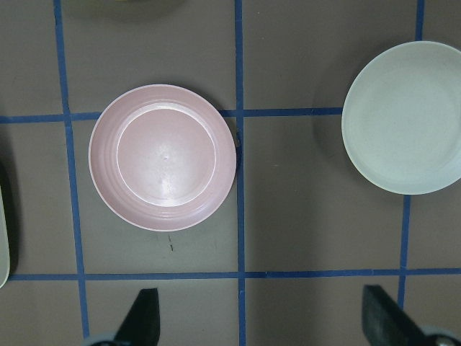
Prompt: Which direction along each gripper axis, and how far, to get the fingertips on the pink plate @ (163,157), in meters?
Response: The fingertips will meet the pink plate @ (163,157) after a gripper-frame move of 0.11 meters to the left, 0.05 meters up and 0.32 meters forward.

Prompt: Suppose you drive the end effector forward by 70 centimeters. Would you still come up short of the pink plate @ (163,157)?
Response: No

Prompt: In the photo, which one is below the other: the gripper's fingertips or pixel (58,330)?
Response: In the photo, pixel (58,330) is below the gripper's fingertips.

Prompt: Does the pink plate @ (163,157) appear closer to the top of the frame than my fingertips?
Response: Yes.

